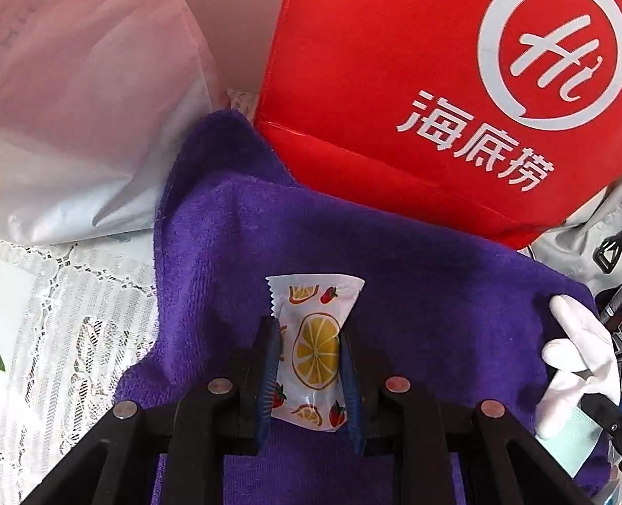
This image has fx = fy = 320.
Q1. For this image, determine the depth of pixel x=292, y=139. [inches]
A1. about 6.2 in

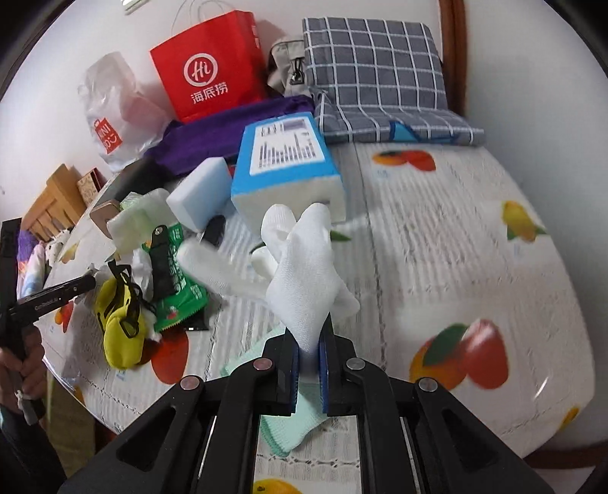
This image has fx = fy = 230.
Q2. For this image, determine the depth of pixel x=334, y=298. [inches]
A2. about 4.6 in

